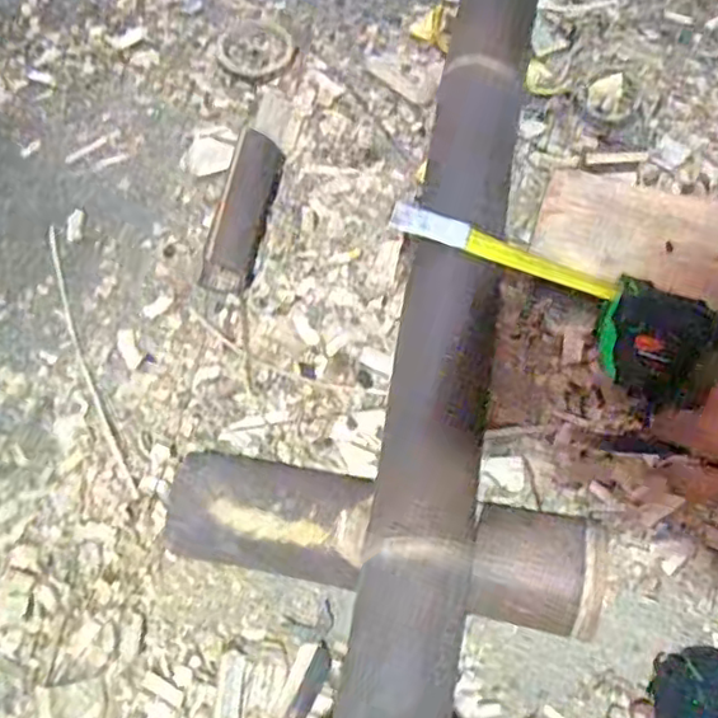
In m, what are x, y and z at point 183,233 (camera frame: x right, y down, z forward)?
(-0.156, -0.112, 0.693)

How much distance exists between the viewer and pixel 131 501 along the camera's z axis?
1.907 ft

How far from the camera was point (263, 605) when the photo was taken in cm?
55.1

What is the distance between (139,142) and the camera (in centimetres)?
73.5

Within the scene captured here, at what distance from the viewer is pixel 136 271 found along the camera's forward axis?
0.677 m

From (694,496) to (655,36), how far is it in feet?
1.497

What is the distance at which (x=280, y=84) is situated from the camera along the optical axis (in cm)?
74.2

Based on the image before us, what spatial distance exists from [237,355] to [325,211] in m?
0.154

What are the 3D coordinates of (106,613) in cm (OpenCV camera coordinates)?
(-18.4, 18.6, 55.5)

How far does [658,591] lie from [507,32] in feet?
1.743

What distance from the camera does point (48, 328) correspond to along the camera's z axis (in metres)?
0.659

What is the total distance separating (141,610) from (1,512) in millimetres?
137

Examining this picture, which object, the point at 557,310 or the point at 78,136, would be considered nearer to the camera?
the point at 557,310

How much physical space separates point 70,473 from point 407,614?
0.299 metres

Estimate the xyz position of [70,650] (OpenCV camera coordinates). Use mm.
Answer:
(-206, 209, 545)

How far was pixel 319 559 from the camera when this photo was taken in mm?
525

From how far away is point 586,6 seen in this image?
0.736m

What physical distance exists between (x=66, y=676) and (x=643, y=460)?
1.479 feet

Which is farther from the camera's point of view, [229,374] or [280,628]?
[229,374]

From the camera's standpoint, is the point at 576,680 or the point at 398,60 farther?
the point at 398,60

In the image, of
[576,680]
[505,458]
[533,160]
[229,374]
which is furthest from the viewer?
[533,160]

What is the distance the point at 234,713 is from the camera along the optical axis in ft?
1.670

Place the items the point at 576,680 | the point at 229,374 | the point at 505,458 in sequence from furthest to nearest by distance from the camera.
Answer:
the point at 229,374 > the point at 505,458 > the point at 576,680
